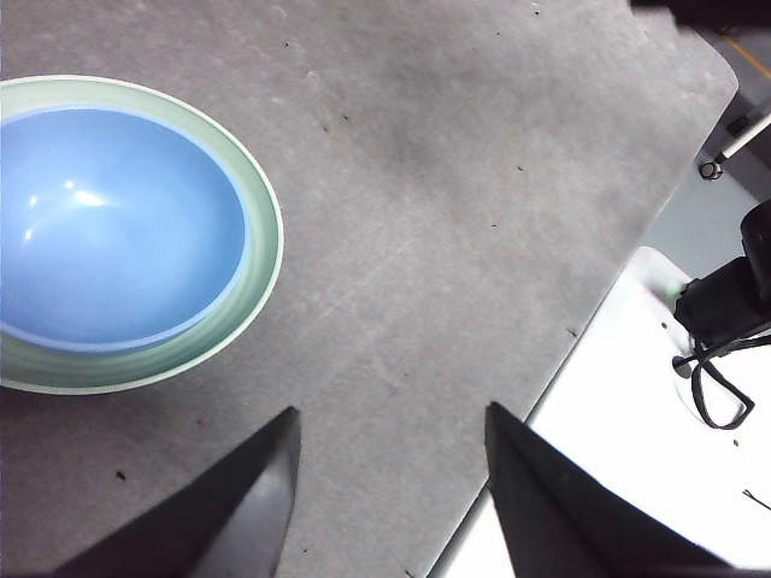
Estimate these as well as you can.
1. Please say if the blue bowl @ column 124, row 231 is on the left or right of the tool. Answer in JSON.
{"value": "left"}
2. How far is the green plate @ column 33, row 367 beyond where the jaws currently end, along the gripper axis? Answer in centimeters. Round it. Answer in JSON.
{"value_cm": 11}
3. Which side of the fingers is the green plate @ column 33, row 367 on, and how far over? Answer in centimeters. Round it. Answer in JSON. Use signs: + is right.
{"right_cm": -16}
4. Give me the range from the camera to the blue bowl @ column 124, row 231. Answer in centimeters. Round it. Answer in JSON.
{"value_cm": 32}
